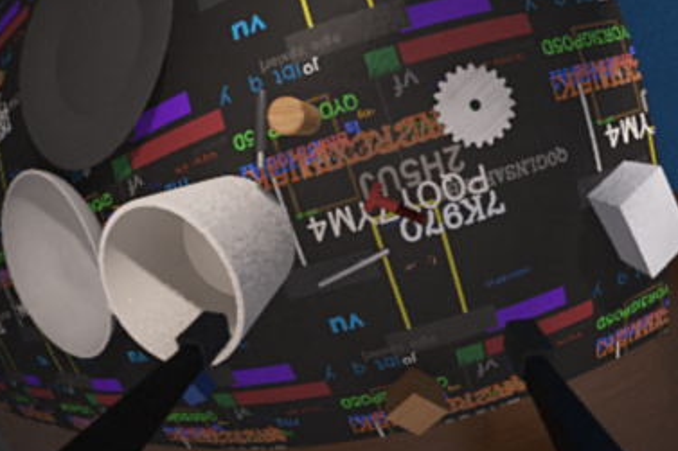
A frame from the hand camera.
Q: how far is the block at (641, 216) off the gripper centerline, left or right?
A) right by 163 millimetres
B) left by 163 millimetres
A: A) right by 163 millimetres
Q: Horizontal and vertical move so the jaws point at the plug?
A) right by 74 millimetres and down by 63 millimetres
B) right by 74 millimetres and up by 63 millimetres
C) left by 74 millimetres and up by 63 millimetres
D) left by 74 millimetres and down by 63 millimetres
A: C) left by 74 millimetres and up by 63 millimetres
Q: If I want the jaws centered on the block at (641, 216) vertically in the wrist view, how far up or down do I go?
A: Up by 11 millimetres
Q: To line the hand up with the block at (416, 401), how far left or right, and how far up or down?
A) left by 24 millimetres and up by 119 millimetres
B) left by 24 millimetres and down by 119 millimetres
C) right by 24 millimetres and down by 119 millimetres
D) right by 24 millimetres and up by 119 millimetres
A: C) right by 24 millimetres and down by 119 millimetres
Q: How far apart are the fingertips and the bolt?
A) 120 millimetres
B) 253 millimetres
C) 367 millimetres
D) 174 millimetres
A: A) 120 millimetres
